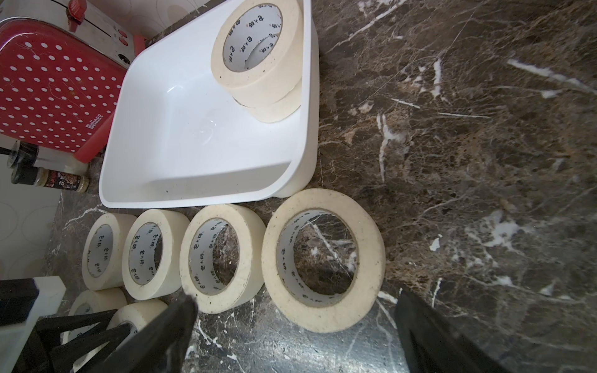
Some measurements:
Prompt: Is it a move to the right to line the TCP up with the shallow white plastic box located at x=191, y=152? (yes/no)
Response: No.

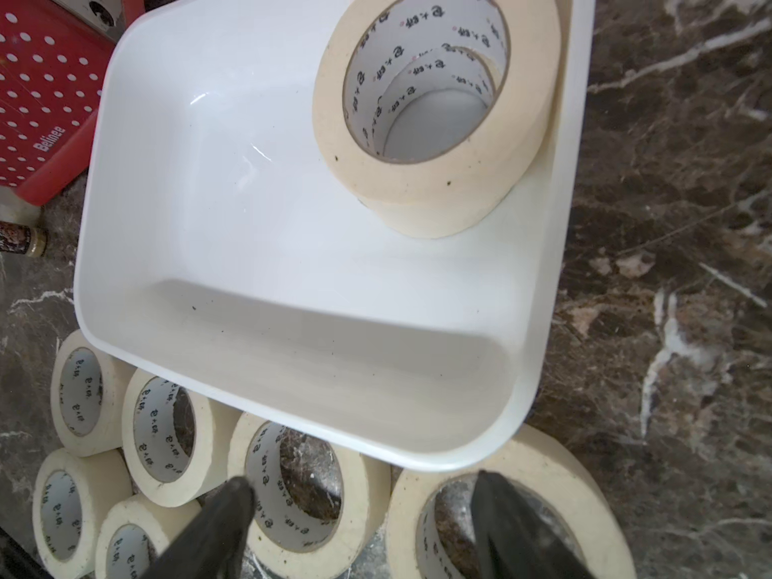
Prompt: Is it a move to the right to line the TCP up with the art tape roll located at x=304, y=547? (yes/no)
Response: No.

